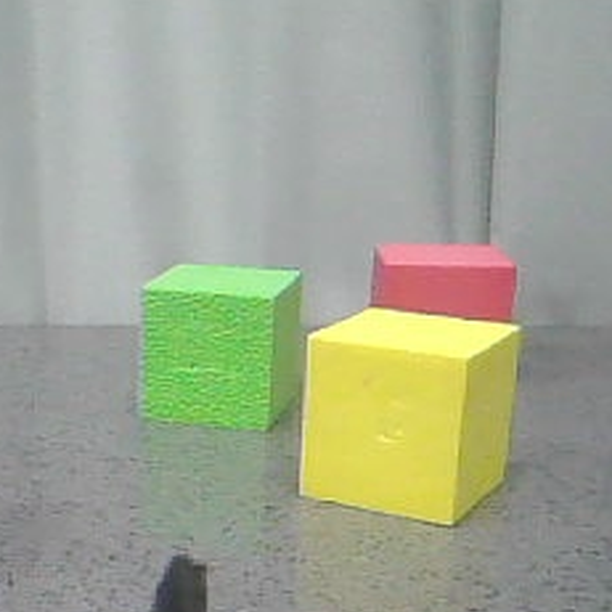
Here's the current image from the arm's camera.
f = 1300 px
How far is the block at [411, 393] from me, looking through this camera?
17.7 inches

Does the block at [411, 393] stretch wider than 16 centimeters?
no

